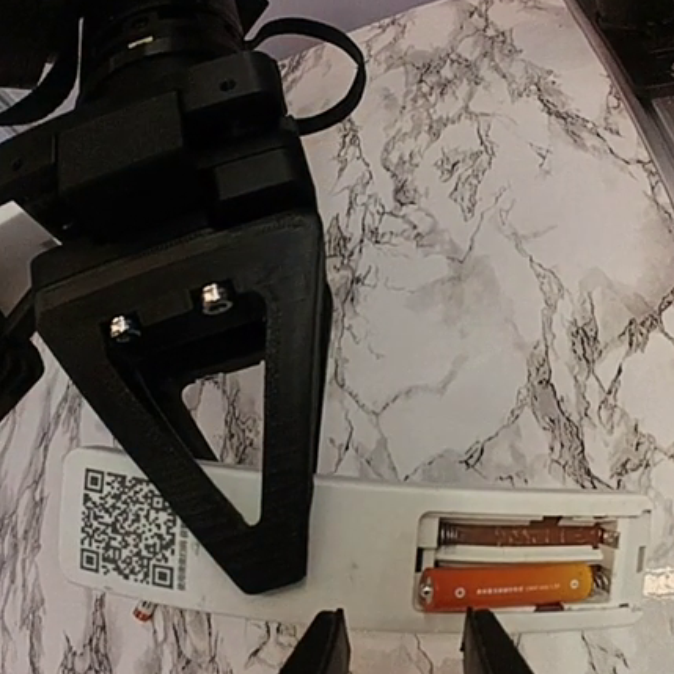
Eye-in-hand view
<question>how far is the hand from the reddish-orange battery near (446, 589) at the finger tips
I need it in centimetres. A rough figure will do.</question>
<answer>2</answer>
